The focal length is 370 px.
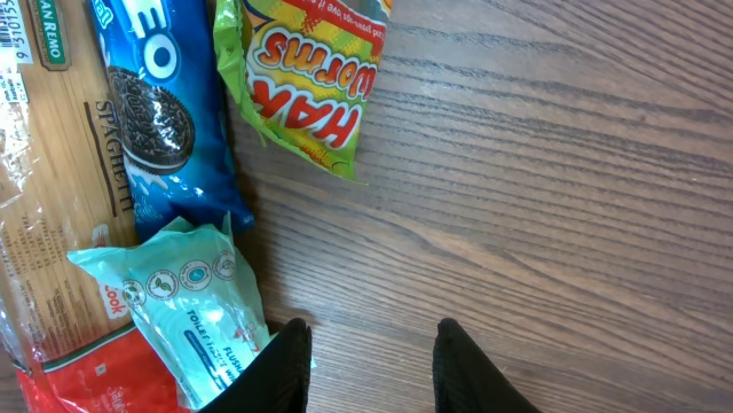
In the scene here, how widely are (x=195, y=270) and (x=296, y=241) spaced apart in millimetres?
62

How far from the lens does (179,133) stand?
0.164 m

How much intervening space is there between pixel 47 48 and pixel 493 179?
0.219 meters

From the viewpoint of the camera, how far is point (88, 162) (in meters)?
0.170

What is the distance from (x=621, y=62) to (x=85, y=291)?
302mm

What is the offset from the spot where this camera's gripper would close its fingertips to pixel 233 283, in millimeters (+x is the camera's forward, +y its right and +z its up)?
(85, -65, -3)

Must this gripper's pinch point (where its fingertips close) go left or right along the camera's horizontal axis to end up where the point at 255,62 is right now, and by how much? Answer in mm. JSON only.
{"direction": "left", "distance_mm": 39}

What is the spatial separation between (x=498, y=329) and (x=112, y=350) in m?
0.232

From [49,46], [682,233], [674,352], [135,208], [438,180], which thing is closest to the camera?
[49,46]

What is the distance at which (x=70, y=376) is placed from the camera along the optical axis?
179 mm

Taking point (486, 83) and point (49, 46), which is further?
point (486, 83)

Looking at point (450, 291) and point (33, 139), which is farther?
point (450, 291)

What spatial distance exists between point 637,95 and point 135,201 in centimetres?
27.4

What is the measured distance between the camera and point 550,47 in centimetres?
19.7

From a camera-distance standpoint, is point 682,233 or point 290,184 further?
point 682,233

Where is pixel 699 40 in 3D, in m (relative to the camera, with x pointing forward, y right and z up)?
(0.201, 0.180, 0.090)

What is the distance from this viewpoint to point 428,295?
241mm

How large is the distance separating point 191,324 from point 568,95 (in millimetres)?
232

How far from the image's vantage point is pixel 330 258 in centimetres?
22.8

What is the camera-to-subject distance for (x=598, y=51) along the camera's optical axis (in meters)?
0.199

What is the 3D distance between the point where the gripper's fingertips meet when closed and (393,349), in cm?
17.1

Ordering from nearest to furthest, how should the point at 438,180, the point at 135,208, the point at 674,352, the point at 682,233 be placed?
the point at 135,208, the point at 438,180, the point at 682,233, the point at 674,352

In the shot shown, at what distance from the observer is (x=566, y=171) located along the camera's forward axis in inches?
8.65

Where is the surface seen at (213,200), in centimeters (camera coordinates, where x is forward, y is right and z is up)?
(18.1, -7.5, 0.3)

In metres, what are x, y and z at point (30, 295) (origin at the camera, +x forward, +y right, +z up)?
(0.164, -0.150, -0.039)

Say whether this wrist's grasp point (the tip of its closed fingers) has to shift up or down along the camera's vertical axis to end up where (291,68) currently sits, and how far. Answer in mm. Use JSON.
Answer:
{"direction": "up", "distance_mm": 86}

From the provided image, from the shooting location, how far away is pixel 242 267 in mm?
192
